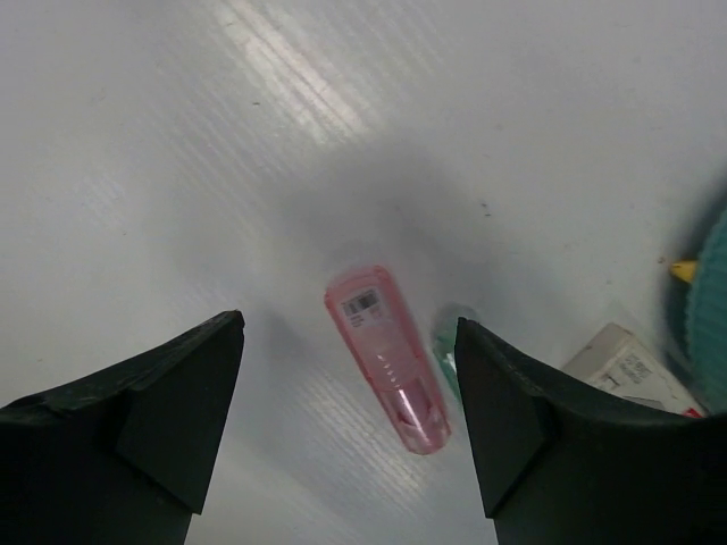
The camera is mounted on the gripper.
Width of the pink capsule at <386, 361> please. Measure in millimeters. I'd say 26 mm.
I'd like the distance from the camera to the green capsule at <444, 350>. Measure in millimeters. About 178 mm from the camera.
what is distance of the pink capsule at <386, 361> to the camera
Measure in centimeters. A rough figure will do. That's 17 cm.
